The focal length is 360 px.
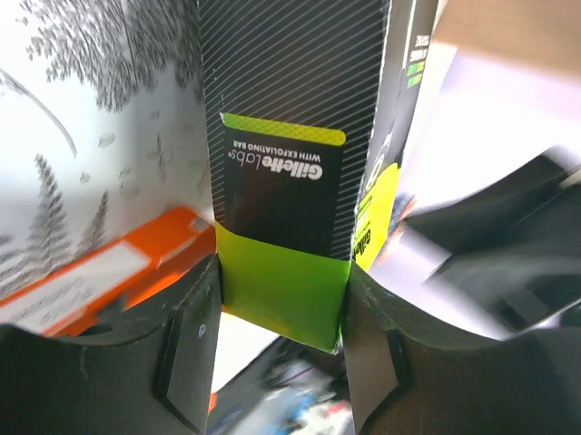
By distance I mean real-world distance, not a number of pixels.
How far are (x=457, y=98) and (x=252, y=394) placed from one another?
0.617m

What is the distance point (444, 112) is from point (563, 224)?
524mm

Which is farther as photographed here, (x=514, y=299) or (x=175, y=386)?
(x=514, y=299)

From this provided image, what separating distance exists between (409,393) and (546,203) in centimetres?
22.4

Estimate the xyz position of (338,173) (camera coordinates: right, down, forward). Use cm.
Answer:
(1.5, -1.3, 9.8)

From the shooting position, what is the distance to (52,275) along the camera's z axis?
126 mm

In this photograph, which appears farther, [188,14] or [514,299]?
[514,299]

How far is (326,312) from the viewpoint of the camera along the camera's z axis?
4.86 inches

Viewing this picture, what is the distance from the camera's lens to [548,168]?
0.740 feet

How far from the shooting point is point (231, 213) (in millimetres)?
119

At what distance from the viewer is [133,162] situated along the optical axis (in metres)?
0.135

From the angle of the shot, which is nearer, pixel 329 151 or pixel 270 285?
pixel 329 151

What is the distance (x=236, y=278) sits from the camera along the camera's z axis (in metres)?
0.131

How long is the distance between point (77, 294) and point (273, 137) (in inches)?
3.36

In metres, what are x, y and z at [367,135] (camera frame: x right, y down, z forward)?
(0.021, -0.022, 0.091)

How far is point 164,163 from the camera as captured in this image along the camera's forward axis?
14.8 centimetres

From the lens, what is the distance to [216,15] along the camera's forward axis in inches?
3.64

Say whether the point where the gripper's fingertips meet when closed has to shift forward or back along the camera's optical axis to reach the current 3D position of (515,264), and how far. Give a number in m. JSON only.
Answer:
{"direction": "forward", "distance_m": 0.038}

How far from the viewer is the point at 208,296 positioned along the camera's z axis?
11.3 centimetres

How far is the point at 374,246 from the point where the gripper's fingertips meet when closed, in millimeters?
53

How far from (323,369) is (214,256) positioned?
0.440 metres

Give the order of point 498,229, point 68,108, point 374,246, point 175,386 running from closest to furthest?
point 175,386 → point 68,108 → point 374,246 → point 498,229

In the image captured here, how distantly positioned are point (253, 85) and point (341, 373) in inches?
19.60

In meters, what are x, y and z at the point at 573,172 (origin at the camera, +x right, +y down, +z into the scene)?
(0.182, -0.030, 0.221)

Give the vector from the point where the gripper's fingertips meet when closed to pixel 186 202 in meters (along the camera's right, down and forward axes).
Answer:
(-0.045, -0.027, 0.022)

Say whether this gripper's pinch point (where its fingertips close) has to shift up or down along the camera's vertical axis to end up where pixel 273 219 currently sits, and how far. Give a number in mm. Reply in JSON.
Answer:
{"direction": "up", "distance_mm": 18}

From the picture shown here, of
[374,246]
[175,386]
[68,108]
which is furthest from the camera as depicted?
[374,246]
